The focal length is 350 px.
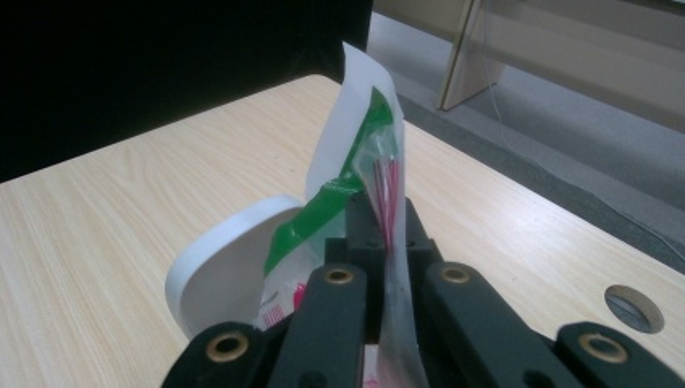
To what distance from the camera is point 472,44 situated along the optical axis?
1579mm

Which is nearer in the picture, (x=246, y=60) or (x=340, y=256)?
(x=340, y=256)

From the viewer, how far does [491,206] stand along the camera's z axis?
0.414 meters

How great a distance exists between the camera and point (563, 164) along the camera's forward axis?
1.583m

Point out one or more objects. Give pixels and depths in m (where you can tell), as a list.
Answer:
- green-and-white packet [356, 136]
- white bowl [230, 270]: 0.144 m

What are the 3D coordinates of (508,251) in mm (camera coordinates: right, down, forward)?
(174, 60, 367)

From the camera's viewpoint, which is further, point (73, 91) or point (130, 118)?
point (130, 118)

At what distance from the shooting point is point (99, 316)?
29.0 centimetres

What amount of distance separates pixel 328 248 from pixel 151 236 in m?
0.323

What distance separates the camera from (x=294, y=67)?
40.80 inches

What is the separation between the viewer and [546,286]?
33.8 centimetres

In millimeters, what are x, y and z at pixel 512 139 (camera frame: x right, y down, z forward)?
(828, -262, 1694)

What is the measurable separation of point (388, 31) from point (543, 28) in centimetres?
138.3

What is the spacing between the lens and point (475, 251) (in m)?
0.364

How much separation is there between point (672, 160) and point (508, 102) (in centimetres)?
79.0

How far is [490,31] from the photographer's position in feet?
4.937

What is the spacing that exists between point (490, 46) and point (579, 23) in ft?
1.107

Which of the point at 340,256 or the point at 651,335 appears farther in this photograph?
the point at 651,335
